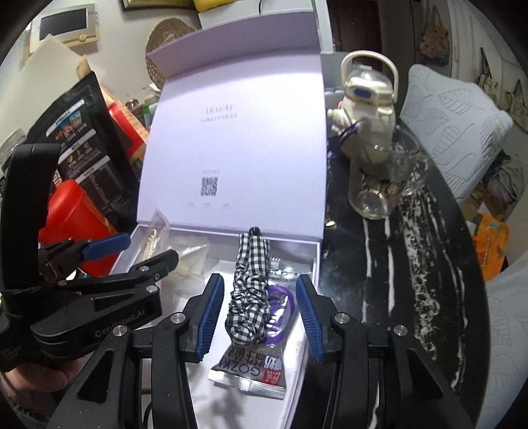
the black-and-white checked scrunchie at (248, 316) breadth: 3 cm.
